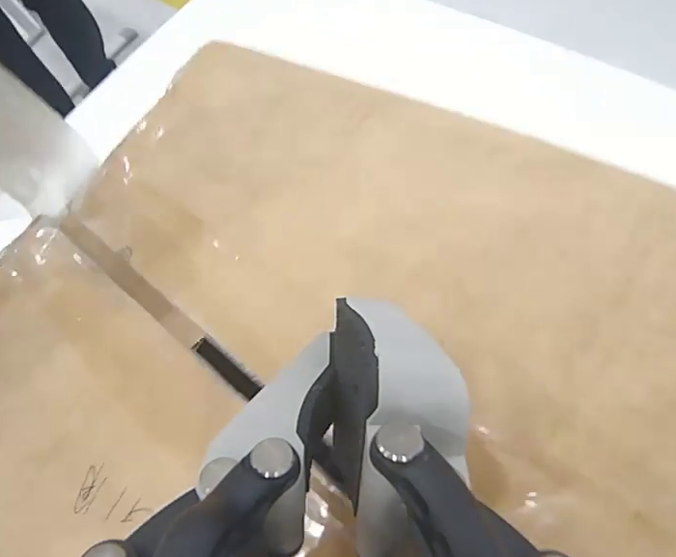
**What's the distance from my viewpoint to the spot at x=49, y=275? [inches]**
7.7 inches, roughly.

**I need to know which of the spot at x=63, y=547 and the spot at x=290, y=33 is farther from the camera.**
The spot at x=290, y=33, I'd say.

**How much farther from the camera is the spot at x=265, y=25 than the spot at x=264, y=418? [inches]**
The spot at x=265, y=25 is farther by 17.7 inches.

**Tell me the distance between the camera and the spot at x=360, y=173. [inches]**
The depth is 6.6 inches.

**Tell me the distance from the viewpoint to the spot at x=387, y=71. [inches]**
Estimated at 17.2 inches.

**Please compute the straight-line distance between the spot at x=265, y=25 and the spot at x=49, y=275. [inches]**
My estimate is 17.6 inches.

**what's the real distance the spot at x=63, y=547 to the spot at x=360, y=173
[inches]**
6.2 inches or so.

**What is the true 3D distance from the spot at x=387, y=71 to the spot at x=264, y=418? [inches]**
The distance is about 16.1 inches.

